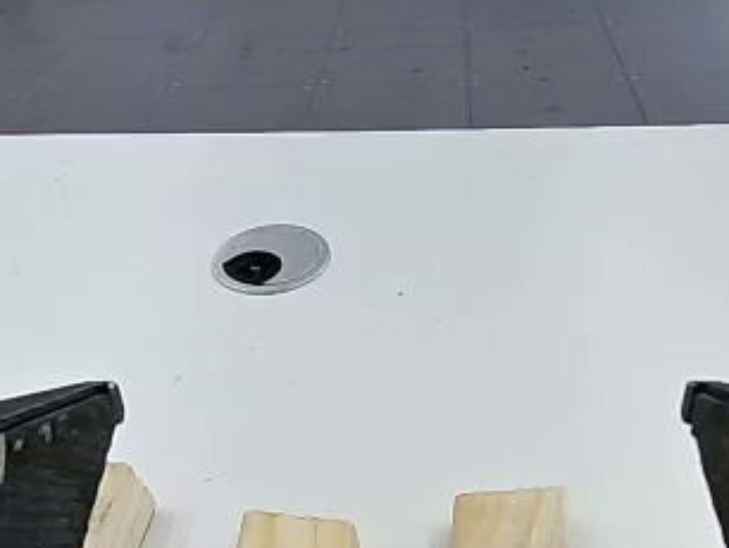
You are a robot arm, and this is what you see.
- straight-line distance point (189, 477) to point (32, 320) (centimeters): 13.2
- depth diff point (372, 144) - point (189, 477) (centimeters): 19.2
- point (272, 227) distance from viewpoint (centimeters): 38.9
- point (32, 320) z distance from camera (centimeters): 34.4
- farther target (point (246, 156), point (251, 463)): point (246, 156)
- point (246, 156) distance from point (187, 508) (centimeters): 25.2
- depth of point (187, 508) (centimeters): 25.1
